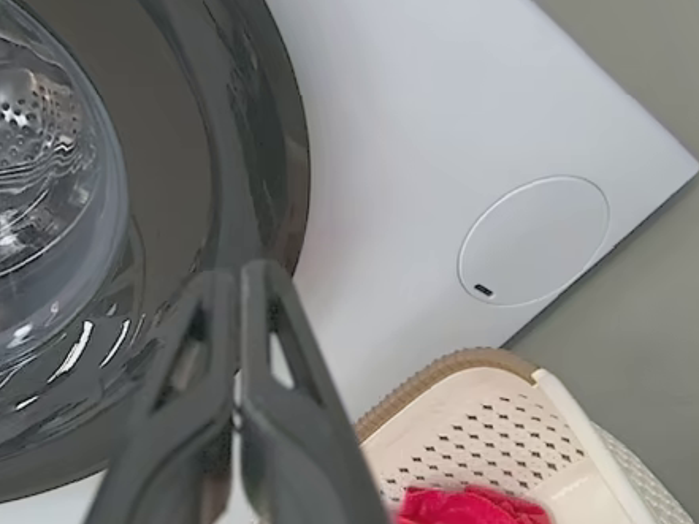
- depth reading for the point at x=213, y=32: 342 millimetres
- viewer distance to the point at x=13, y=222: 460 millimetres
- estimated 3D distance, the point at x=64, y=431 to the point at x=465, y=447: 262 millimetres
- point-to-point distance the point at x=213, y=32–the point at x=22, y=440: 317 millimetres
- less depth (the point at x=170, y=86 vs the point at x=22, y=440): the point at x=170, y=86
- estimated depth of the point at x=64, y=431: 505 millimetres
